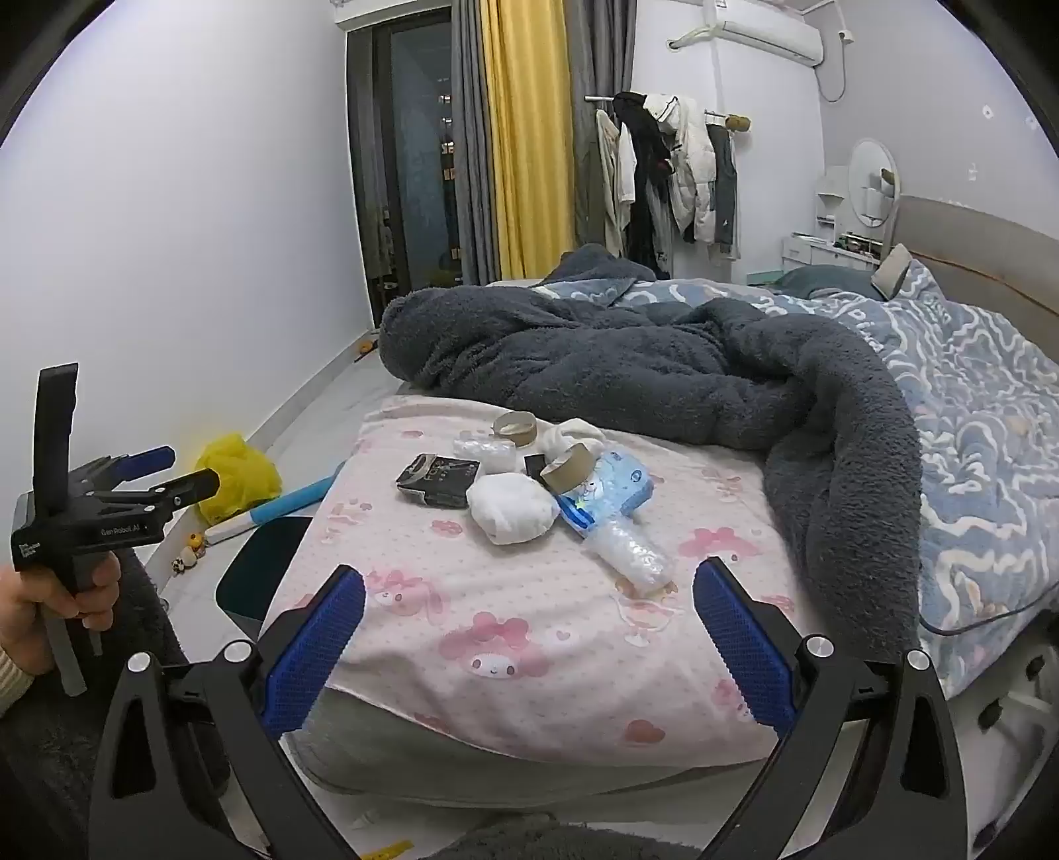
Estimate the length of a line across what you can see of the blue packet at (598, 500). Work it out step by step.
Physical size ~ 7.8 cm
Edge pixels: (572, 526), (640, 462)
Apparent size = sqrt((640 - 572)**2 + (526 - 462)**2) = 93 px
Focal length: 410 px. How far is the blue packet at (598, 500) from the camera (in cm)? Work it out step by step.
Distance from the camera = focal length * physical size / apparent size = 410 * 7.8 / 93 = 34.4 cm
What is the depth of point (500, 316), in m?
0.539
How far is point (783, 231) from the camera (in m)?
1.910
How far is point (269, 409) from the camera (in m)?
1.429
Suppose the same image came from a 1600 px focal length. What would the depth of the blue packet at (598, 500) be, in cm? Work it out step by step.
Distance from the camera = focal length * physical size / apparent size = 1600 * 7.8 / 93 = 134.2 cm
